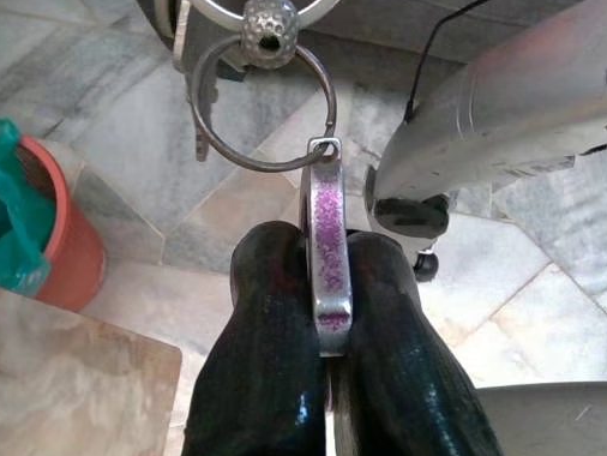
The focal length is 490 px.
Prompt: Work out how far the glittery purple tag located at (x=326, y=251) is from the camera's viewpoint. Tell me briefly.
Response: About 7.6 centimeters from the camera.

Prompt: between the spot at (x=1, y=252) and the spot at (x=482, y=159) which is further from camera
Tell me briefly.
Response: Looks like the spot at (x=1, y=252).

Prompt: distance camera the spot at (x=118, y=27)
Tell me briefly.
Response: 104.5 centimeters from the camera.

Prompt: The spot at (x=199, y=390) — depth? Answer in a sentence.
Response: That's 6.4 centimeters.

Prompt: Is the gap between the camera and the spot at (x=106, y=331) smaller than 56 centimeters? Answer yes or no.
Response: Yes.

Prompt: From the camera's viewpoint, is the spot at (x=109, y=27) closer in than the spot at (x=496, y=371)? Answer yes or no.
Response: No.

